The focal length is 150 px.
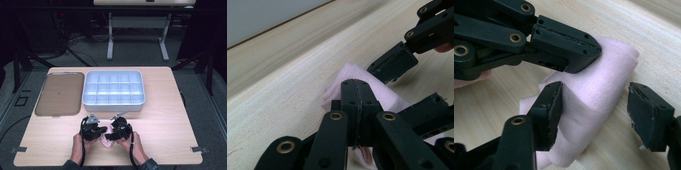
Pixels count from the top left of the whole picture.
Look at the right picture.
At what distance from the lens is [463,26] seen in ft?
0.22

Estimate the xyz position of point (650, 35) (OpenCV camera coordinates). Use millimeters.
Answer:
(64, -39, 113)

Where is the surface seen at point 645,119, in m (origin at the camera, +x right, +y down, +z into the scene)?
(0.035, 0.016, 0.067)

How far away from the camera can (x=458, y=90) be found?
0.17 metres

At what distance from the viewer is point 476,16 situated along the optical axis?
88mm

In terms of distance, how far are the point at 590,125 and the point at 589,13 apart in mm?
101

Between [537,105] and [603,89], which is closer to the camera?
[537,105]

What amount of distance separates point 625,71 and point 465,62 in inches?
2.96

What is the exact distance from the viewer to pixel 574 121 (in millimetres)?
91

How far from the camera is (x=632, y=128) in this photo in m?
0.10

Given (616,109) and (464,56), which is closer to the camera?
(464,56)

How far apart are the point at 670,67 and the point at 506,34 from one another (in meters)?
0.11

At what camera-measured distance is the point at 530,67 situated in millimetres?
147

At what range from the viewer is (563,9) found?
15.1 cm

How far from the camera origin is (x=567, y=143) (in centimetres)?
9.3

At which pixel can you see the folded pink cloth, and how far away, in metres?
[595,96], 0.093 metres

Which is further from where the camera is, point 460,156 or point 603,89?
point 603,89

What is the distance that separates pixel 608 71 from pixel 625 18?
0.203 feet
